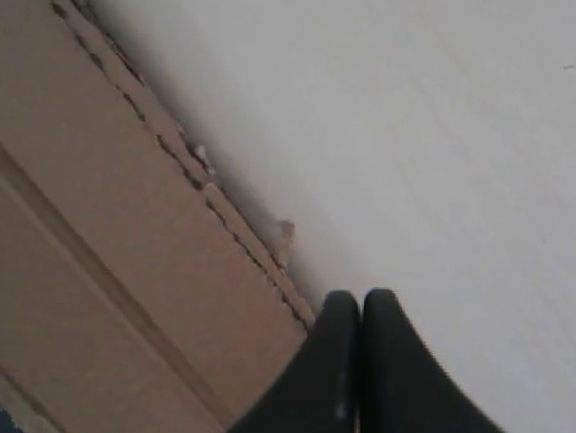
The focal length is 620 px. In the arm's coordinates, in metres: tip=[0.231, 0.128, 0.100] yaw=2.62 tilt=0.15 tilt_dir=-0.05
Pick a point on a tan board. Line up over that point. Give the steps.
Tan board: at (103, 259)
Spot straight below the gripper: (403, 133)
Gap right in the picture ≈ -0.115 m
Gap up in the picture ≈ -0.058 m
Picture right, in the arm's axes = (cos(yaw), sin(yaw)) = (cos(2.62), sin(2.62)) = (-0.867, 0.498)
Picture up, in the arm's axes = (-sin(yaw), cos(yaw)) = (-0.498, -0.867)
Move = gap right · picture right + gap up · picture up = -0.115 · (-0.867, 0.498) + (-0.058) · (-0.498, -0.867) = (0.129, -0.007) m
New position = tip + move = (0.231, 0.128) + (0.129, -0.007) = (0.360, 0.121) m
Length of the move = √(0.129² + (-0.007)²) = 0.129 m
Lined up before the move (within 0.02 m)? 0.129 ≥ 0.02, so no
